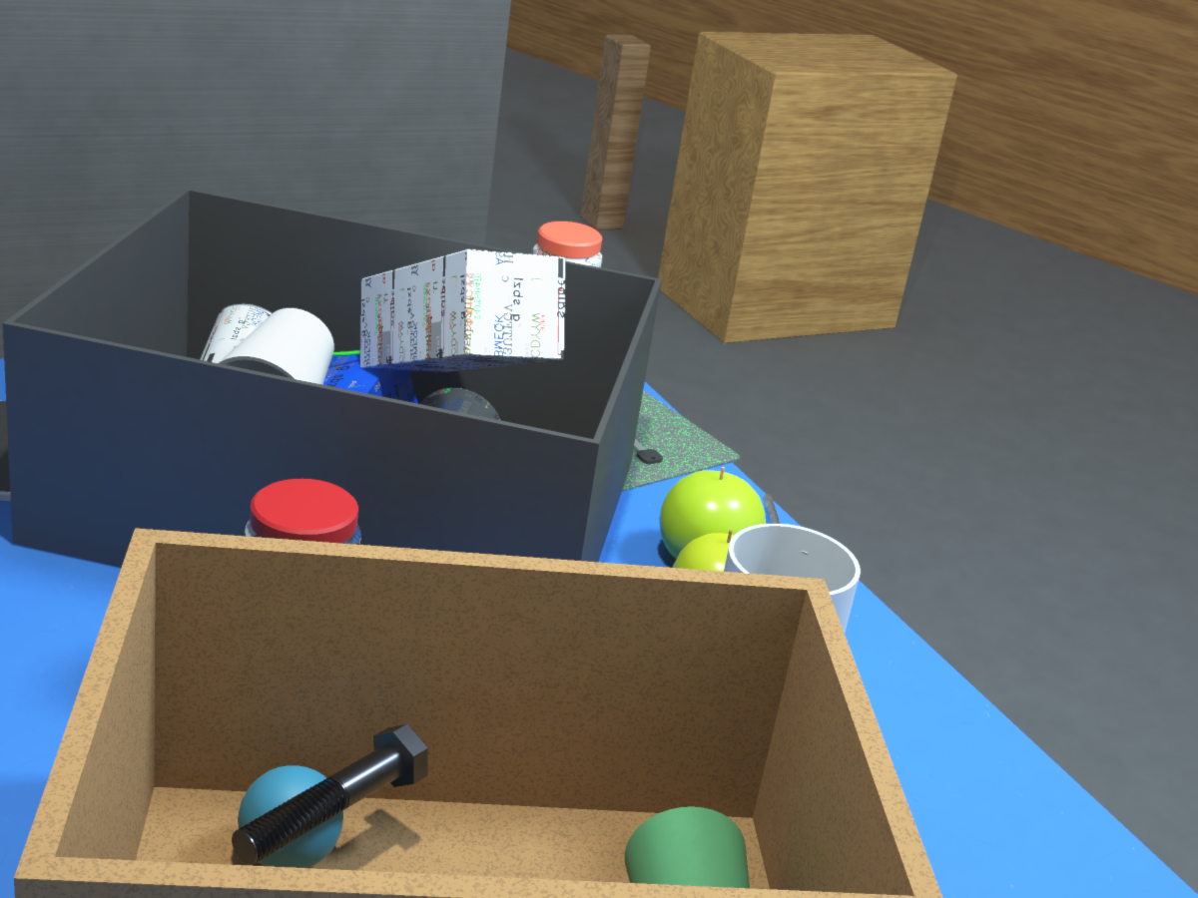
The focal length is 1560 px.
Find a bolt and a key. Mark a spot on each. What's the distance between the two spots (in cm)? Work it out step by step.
Bolt: pixel (335, 793), depth ≈ 82.5 cm
Key: pixel (647, 454), depth ≈ 134.1 cm
Gap across the image ≈ 25.3 cm
Depth gap = 134.1 − 82.5 = 51.6 cm
Straight-line distance = √(gap across the image² + depth gap²) = √(25.3² + 51.6²) = 57.5 cm
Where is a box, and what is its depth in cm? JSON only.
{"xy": [464, 312], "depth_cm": 104.3}
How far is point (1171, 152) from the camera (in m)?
3.96
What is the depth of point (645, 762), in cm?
92.1
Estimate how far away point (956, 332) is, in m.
3.56
